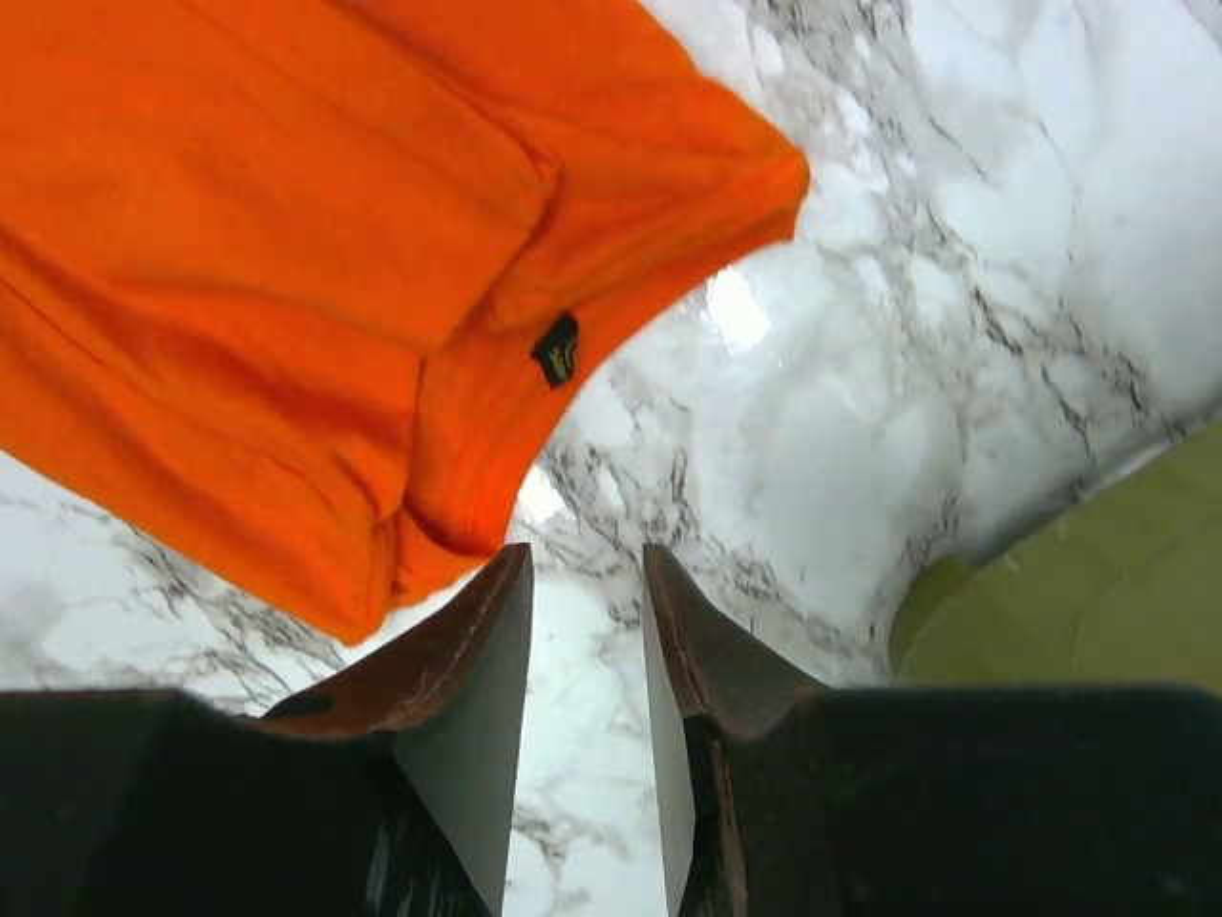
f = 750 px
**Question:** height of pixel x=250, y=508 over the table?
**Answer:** 1.5 cm

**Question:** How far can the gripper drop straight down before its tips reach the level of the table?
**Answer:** 10.3 cm

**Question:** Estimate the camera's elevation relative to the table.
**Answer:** 22.7 cm

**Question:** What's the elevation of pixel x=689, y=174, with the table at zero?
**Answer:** 2.3 cm

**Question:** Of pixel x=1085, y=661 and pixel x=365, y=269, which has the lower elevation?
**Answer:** pixel x=365, y=269

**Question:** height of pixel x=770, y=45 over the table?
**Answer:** 0.0 cm

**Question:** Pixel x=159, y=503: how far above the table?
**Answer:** 1.6 cm

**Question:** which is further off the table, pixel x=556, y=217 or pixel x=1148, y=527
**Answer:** pixel x=1148, y=527

